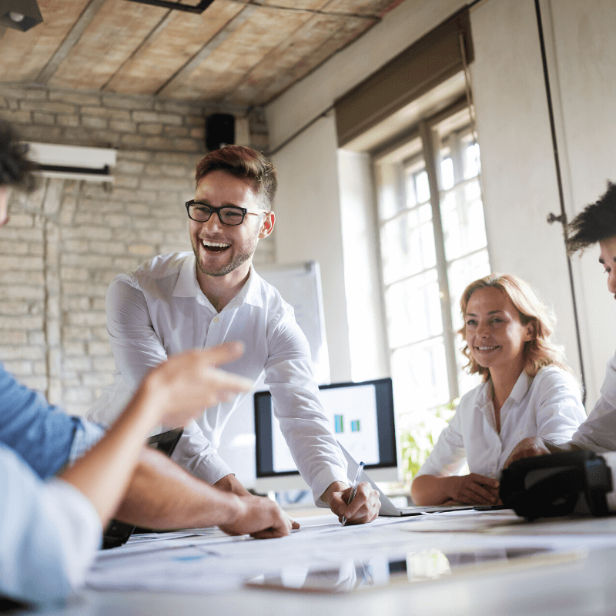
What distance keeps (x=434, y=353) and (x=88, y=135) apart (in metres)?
3.01

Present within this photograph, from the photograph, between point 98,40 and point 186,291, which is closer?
point 186,291

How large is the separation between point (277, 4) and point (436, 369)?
2494mm

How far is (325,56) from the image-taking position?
5258 millimetres

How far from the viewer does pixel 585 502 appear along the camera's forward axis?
122 centimetres

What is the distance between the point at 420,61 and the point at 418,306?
1.57 m

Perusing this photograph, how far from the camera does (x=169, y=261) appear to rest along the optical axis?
2.27 meters

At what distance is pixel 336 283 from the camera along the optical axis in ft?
17.0

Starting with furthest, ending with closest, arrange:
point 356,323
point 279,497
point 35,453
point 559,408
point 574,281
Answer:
point 356,323 > point 279,497 > point 574,281 > point 559,408 > point 35,453

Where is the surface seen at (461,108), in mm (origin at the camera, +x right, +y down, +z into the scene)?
(940, -1223, 4496)

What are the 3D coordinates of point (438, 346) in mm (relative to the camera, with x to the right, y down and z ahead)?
(845, 252, 4758)

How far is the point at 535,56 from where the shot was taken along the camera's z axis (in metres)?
3.71

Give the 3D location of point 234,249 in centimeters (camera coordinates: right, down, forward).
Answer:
(-22, -17, 220)

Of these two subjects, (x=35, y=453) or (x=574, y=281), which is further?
(x=574, y=281)

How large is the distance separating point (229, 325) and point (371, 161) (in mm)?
3420

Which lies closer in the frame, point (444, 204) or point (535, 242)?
point (535, 242)

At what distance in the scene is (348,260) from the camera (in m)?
5.13

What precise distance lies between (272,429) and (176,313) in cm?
107

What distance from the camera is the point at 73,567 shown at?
56cm

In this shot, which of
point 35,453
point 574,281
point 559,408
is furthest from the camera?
point 574,281

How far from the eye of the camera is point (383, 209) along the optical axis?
5277 mm

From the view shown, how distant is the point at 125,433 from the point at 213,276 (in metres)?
1.59

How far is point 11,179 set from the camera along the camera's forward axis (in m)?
0.84
